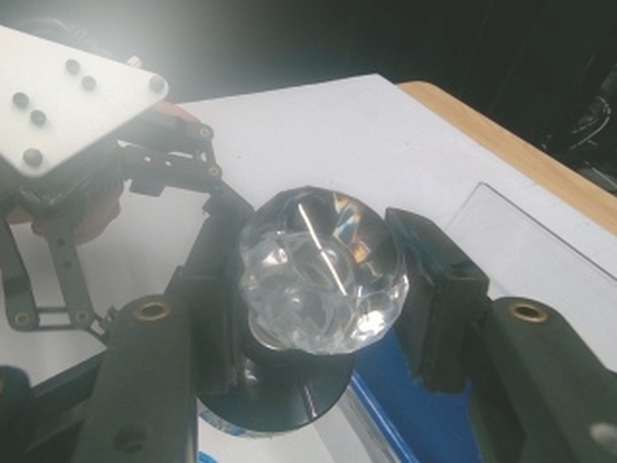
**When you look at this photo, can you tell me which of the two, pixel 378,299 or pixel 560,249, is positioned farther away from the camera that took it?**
Pixel 560,249

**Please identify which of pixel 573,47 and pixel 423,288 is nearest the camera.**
Pixel 423,288

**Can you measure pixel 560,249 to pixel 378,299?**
Roughly 8 in

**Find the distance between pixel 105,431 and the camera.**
Roughly 2 in

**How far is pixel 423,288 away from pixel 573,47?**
Roughly 60 in

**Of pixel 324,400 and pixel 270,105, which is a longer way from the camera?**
Pixel 270,105

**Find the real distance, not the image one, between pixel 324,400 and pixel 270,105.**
Roughly 18 in

